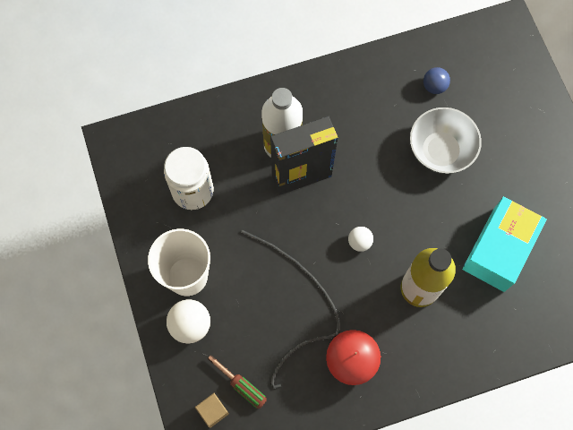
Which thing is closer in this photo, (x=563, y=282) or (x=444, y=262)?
(x=444, y=262)

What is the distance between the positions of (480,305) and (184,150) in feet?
1.72

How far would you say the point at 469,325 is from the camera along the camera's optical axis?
1.29m

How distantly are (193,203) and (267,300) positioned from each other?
0.19 metres

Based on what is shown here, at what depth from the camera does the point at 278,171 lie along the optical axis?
125.8cm

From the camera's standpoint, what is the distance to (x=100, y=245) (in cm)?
200.7

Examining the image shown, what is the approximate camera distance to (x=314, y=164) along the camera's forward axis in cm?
128.0

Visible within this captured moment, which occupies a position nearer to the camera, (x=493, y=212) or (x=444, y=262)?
(x=444, y=262)

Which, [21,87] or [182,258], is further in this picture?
[21,87]

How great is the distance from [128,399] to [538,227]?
105.8 centimetres

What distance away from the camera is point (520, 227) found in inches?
50.29

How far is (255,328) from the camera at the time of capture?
1.29 metres

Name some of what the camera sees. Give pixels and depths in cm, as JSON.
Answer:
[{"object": "screwdriver", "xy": [242, 385], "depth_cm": 124.3}]

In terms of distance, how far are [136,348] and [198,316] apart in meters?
0.75

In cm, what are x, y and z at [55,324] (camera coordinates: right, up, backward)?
(-54.6, -26.0, -194.8)

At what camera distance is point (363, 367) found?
120.3 centimetres

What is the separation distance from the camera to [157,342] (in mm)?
1283

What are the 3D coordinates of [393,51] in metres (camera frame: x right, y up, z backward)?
(0.187, 0.286, -1.440)
